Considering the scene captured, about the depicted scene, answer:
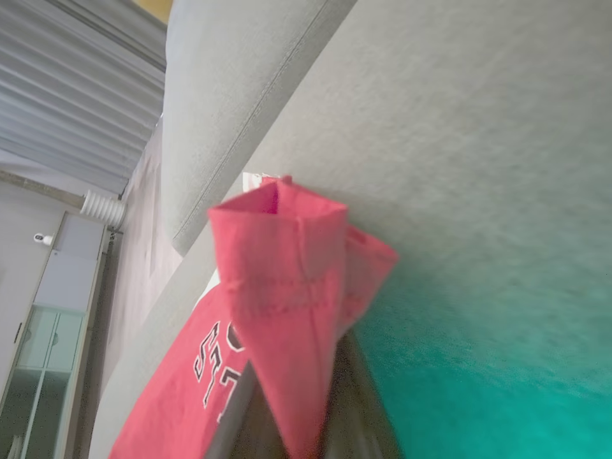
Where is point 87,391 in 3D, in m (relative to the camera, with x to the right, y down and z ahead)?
(-1.491, 1.096, 2.003)

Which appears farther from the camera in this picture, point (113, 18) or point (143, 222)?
point (113, 18)

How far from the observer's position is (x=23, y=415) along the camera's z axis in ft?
5.208

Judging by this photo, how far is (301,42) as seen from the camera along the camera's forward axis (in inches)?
15.53

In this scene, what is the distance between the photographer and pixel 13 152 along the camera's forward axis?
126.78 inches

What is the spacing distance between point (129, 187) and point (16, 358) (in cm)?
215.1

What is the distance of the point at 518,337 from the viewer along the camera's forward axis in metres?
0.079

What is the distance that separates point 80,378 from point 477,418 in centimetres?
246.2

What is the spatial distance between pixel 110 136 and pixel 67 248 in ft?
5.003

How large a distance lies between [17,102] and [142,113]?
112.2 cm

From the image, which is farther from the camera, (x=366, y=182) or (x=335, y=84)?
(x=335, y=84)

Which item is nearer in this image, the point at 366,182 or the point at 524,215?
the point at 524,215

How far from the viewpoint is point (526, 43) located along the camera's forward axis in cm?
10.5

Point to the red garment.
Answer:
(278, 267)

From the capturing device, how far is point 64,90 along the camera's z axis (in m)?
3.051

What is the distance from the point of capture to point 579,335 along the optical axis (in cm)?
7.0

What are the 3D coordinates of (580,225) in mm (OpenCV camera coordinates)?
(69, -1, 77)

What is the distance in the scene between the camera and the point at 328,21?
1.256 feet
